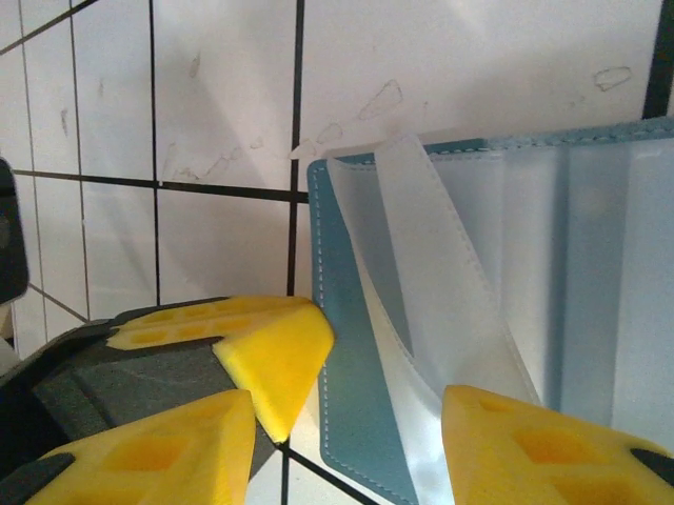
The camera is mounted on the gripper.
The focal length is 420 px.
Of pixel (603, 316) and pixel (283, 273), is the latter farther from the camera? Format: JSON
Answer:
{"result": true}
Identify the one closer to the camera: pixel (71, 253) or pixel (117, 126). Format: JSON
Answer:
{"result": "pixel (117, 126)"}
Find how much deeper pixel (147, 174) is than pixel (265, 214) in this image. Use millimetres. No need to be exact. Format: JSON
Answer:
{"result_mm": 55}
